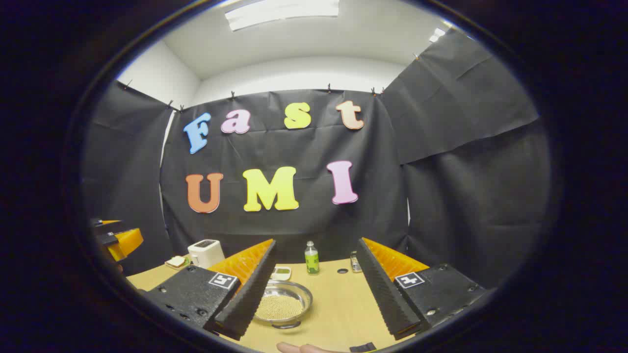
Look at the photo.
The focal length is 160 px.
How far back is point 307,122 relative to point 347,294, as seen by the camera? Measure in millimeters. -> That's about 660 mm.
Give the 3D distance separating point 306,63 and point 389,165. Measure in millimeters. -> Roughly 1813 mm in a straight line.
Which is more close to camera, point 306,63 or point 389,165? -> Point 389,165, it seems.
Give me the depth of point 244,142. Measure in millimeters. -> Somewhere near 1011 mm.
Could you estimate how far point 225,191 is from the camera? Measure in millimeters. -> About 922 mm from the camera.
